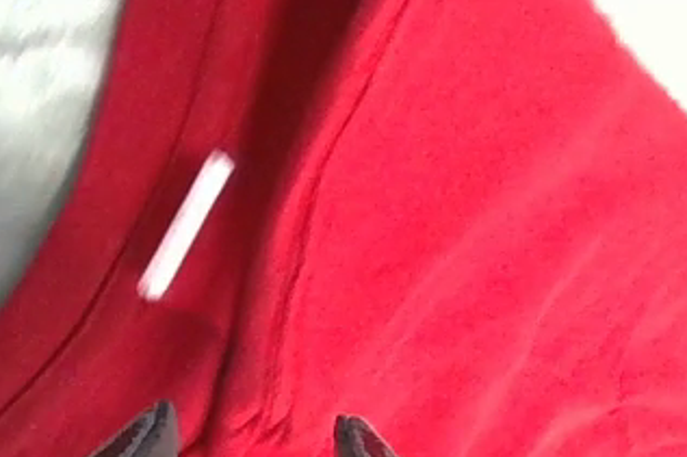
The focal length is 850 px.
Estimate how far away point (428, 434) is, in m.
0.239
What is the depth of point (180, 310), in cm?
17.1
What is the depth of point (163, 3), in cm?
14.3
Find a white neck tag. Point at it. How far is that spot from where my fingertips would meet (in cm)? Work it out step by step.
Where the fingertips would meet: pixel (253, 431), depth ~ 14.9 cm
White neck tag: pixel (185, 226), depth ~ 15.5 cm
Forward = object depth - fingertip depth = 15.5 - 14.9 = 0.6 cm
Right of the fingertips ~ -1.3 cm
Down from the fingertips ~ -3.7 cm
Distance = sqrt(forward**2 + right**2 + down**2) = sqrt(0.6**2 + (-1.3)**2 + (-3.7)**2) = 4.0 cm
